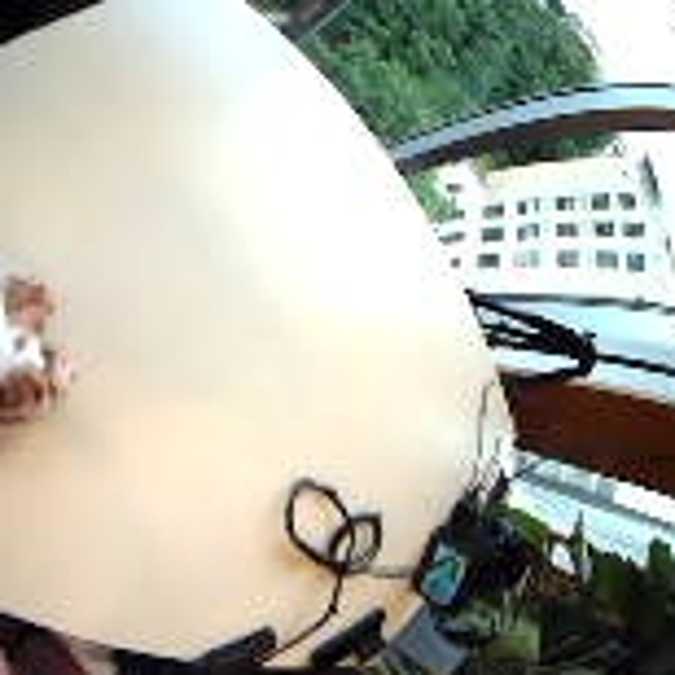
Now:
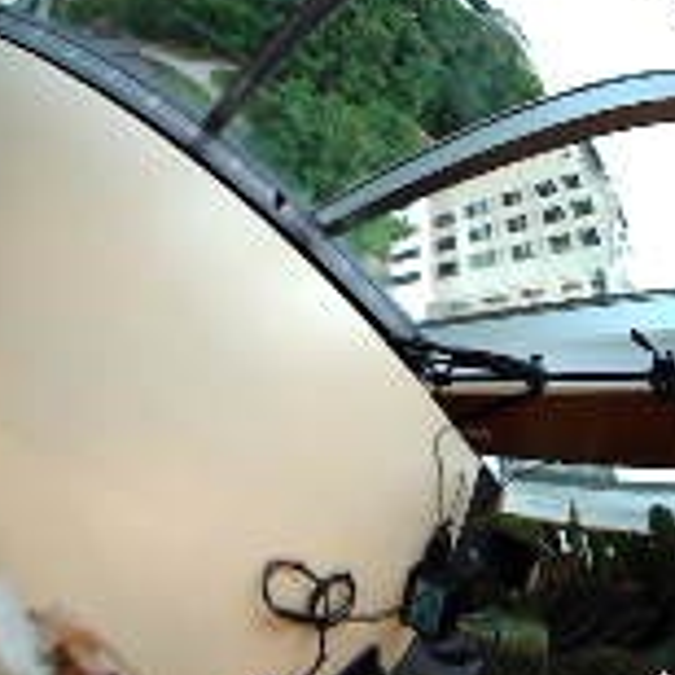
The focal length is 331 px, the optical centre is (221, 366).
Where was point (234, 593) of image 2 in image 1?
[259, 512]
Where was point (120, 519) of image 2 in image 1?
[146, 387]
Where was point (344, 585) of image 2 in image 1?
[370, 528]
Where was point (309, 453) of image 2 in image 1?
[365, 362]
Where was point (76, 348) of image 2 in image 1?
[133, 176]
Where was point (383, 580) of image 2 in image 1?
[406, 534]
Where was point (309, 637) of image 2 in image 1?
[323, 582]
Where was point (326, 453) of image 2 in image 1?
[382, 368]
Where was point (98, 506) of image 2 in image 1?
[123, 365]
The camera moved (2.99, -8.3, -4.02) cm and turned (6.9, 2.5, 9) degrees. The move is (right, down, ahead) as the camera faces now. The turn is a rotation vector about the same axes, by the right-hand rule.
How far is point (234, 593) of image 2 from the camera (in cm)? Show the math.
In image 1: (259, 512)
Lens distortion: too large to triangulate
Depth ≈ 30.8 cm
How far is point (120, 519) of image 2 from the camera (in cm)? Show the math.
In image 1: (146, 387)
Lens distortion: too large to triangulate
Depth ≈ 27.0 cm
